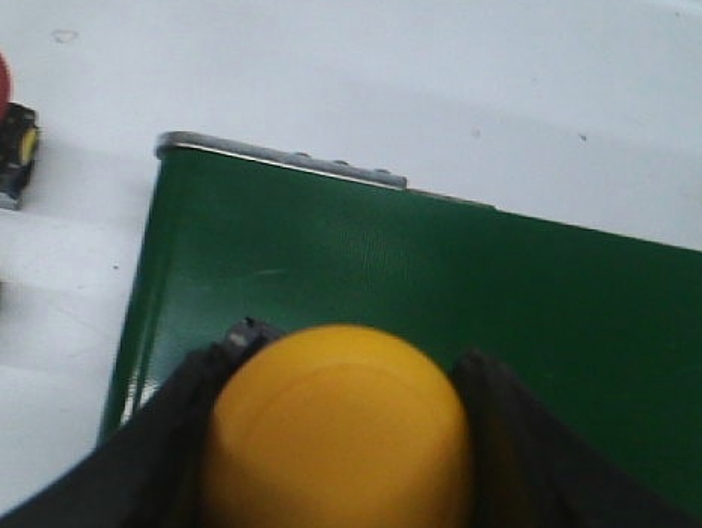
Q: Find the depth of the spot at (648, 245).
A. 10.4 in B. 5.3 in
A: A
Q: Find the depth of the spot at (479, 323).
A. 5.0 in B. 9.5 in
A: B
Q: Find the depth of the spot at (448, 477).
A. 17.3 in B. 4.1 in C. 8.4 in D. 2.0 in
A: B
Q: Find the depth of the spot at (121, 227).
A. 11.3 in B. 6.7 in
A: A
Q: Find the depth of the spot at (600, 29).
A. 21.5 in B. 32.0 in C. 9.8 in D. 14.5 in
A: D
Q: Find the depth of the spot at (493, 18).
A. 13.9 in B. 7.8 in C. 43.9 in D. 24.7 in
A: A
